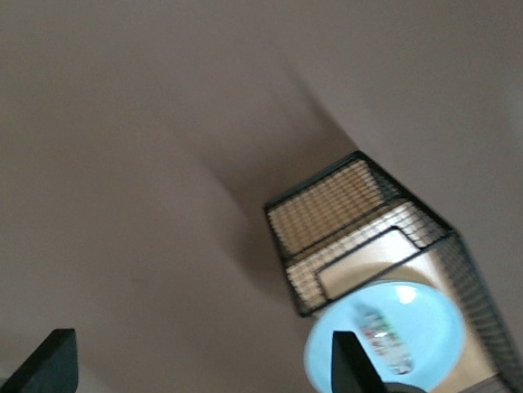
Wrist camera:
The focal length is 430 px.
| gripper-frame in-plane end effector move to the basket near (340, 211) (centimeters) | right 13.8, then up 0.8 |
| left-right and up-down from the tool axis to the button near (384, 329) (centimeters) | right 19.3, then down 13.4 |
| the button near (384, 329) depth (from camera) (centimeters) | 51.5 |
